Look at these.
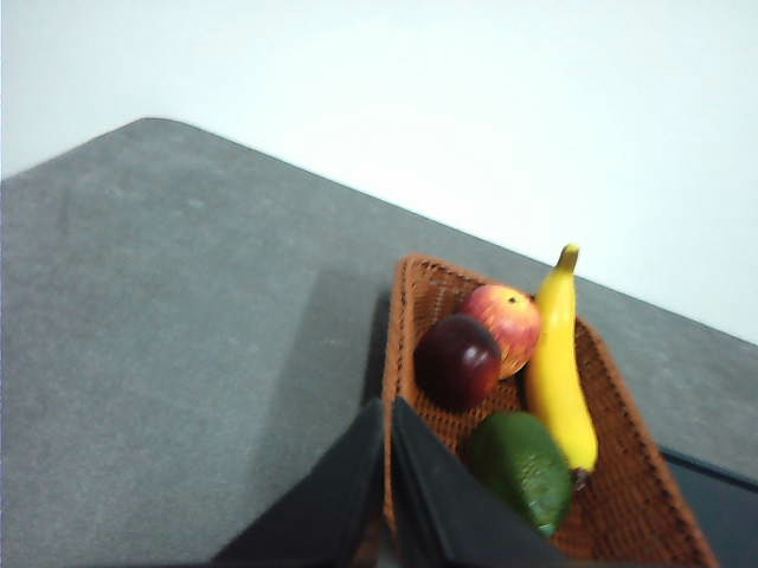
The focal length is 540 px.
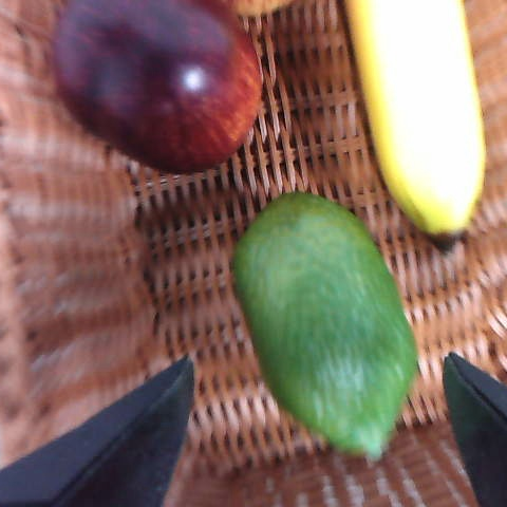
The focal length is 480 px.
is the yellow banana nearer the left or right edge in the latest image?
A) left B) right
B) right

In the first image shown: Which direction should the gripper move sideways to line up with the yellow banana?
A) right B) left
A) right

